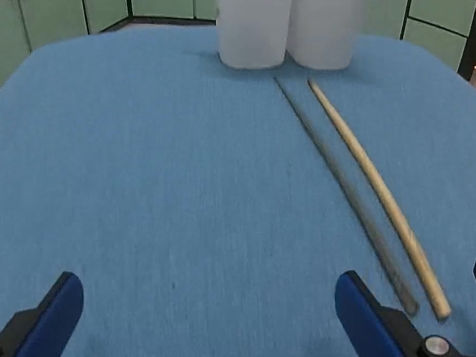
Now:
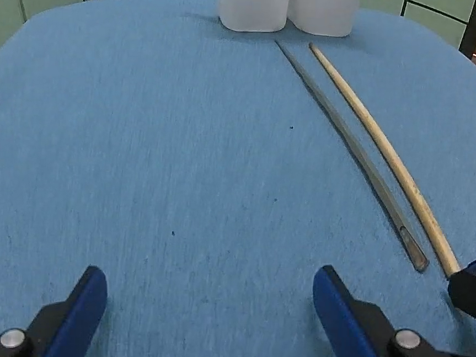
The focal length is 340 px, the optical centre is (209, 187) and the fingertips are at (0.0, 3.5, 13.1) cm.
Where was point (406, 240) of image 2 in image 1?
[398, 285]
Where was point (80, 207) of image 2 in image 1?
[84, 251]
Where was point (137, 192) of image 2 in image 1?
[139, 238]
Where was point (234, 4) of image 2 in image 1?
[233, 41]
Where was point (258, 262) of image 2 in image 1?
[256, 310]
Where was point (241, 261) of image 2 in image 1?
[239, 309]
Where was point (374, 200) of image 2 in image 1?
[368, 244]
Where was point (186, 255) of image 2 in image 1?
[186, 304]
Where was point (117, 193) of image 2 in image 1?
[120, 239]
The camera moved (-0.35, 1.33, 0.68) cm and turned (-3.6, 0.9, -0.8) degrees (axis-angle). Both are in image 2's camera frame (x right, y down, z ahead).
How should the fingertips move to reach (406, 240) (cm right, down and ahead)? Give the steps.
In image 1: (398, 285)
Lens distortion: too large to triangulate
Depth ~ 14.3 cm
Right of the camera ~ 9.5 cm
Down from the camera ~ 2.5 cm
From the fingertips = (right, down, depth) - fingertips = (9.5, 2.5, 14.3) - (0.0, 3.5, 13.1) = (9.5, -1.0, 1.2) cm
Would closing now pinch that exact spot? no
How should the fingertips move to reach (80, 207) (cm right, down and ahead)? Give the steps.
In image 1: (84, 251)
Lens distortion: too large to triangulate
Depth ~ 15.9 cm
Right of the camera ~ -6.4 cm
Down from the camera ~ 1.0 cm
From the fingertips = (right, down, depth) - fingertips = (-6.4, 1.0, 15.9) - (0.0, 3.5, 13.1) = (-6.4, -2.5, 2.8) cm
Would closing now pinch that exact spot? no
